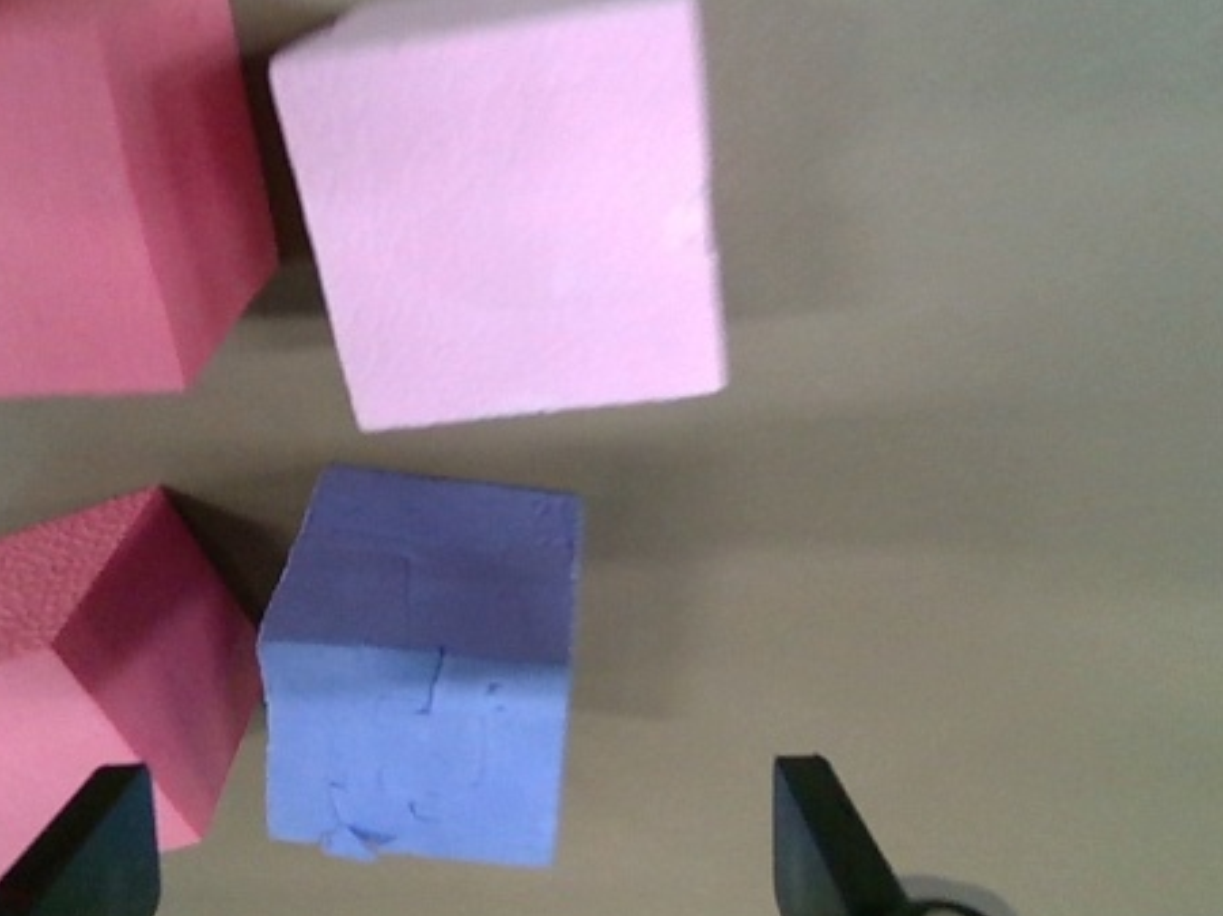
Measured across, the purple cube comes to 60 mm.
